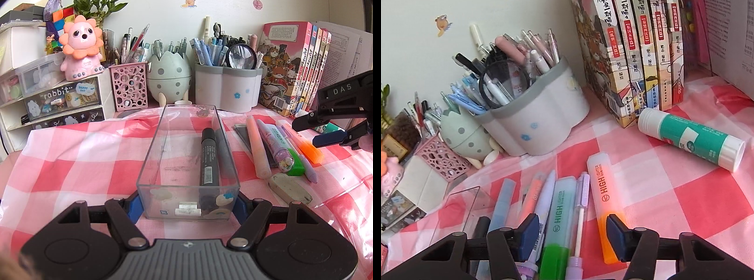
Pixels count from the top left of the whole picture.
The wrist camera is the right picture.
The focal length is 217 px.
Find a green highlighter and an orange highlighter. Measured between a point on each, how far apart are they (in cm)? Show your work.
Green highlighter: pixel (559, 220), depth ≈ 20.0 cm
Orange highlighter: pixel (605, 194), depth ≈ 19.6 cm
Gap in the image plane ≈ 4.9 cm
Depth gap = 20.0 - 19.6 = 0.4 cm
Straight-line distance = √(gap in the image plane² + depth gap²) = √(4.9² + 0.4²) = 4.9 cm
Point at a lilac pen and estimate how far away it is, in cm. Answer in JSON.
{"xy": [581, 206], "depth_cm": 20.4}
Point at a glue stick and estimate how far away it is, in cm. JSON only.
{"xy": [690, 138], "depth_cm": 17.5}
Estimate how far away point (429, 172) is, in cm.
36.4
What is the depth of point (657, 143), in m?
0.22
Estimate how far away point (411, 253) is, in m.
0.29
